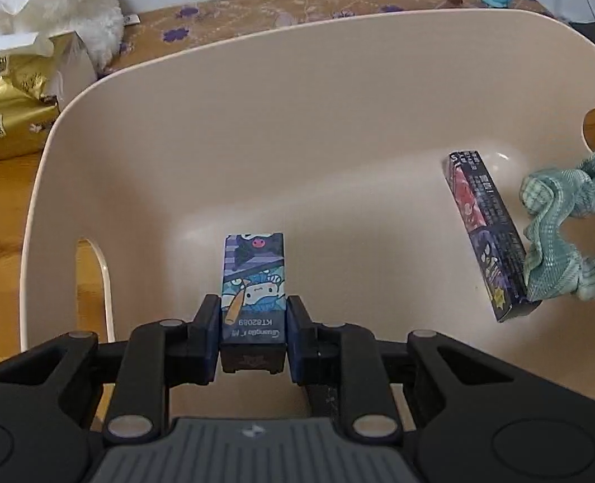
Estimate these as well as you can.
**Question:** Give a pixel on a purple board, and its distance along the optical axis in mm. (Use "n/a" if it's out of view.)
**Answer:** n/a

**Question:** How far away from the viewer does the small purple cartoon box @ <254, 282> sit? A rough figure will do. (Use "n/a" if it's out of view.)
**Answer:** 151 millimeters

**Question:** please estimate depth for the scrunchie
A rough figure will do. (Use "n/a" if it's out of view.)
**Answer:** 229 millimeters

**Question:** Depth of the long dark patterned box @ <482, 232> from the viewer? A rough figure will do. (Use "n/a" if it's out of view.)
**Answer:** 233 millimeters

**Question:** Give a pixel on a beige bin, and its distance along the optical axis in mm. (Use "n/a" if it's out of view.)
**Answer:** <309, 64>, 200 millimeters

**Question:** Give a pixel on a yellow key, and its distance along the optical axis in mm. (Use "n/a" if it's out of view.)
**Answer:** n/a

